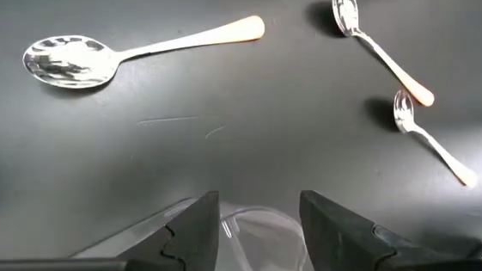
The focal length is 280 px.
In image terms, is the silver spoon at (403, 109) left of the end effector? no
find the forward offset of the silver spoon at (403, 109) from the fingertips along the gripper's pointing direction 17.5 cm in the pointing direction.
